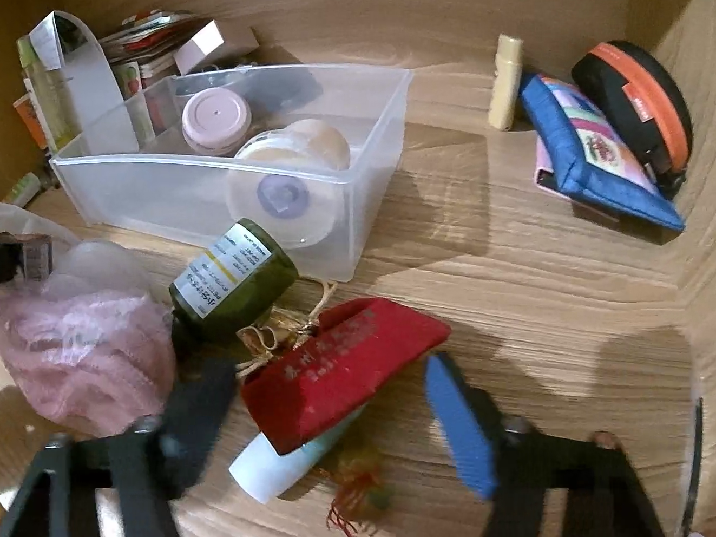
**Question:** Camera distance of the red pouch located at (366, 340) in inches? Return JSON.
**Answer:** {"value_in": 4.8}

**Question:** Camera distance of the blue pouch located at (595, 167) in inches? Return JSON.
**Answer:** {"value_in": 6.2}

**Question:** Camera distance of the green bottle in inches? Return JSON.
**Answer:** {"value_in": 5.5}

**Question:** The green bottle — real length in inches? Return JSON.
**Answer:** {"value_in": 2.2}

